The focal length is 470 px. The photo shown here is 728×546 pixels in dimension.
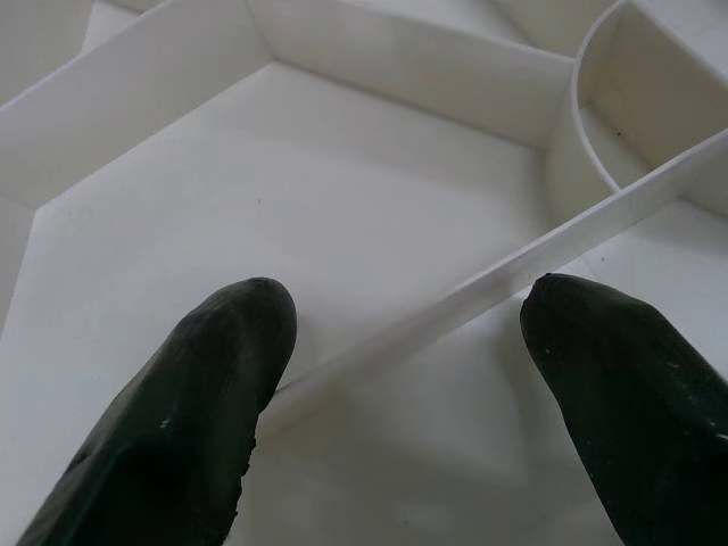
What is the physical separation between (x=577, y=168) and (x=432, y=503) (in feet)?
0.271

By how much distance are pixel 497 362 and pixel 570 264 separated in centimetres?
3.2

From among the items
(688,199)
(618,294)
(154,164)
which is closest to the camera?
(618,294)

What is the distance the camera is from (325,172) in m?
0.141

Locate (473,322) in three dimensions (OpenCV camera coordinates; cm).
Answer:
(2.5, 1.2, 11.2)

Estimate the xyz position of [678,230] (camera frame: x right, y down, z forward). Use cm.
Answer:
(7.5, -1.0, 11.3)

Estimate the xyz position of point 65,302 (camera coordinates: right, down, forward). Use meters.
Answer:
(-0.094, 0.009, 0.142)

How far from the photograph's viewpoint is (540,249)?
99 millimetres

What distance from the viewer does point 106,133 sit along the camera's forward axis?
6.06 inches

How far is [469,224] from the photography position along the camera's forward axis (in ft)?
0.408

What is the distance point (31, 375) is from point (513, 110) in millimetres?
155

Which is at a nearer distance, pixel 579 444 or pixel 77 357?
pixel 579 444

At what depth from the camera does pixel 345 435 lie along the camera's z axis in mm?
103

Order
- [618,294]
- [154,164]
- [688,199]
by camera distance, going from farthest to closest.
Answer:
1. [154,164]
2. [688,199]
3. [618,294]

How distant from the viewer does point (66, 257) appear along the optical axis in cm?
15.0

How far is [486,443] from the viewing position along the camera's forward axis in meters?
0.100

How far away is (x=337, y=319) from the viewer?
0.385 ft

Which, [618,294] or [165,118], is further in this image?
[165,118]

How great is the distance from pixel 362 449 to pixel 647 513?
54 mm

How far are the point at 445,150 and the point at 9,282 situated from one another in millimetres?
144

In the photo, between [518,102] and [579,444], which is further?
[518,102]

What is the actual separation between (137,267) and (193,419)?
0.317 ft

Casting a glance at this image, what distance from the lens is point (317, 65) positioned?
0.500 ft
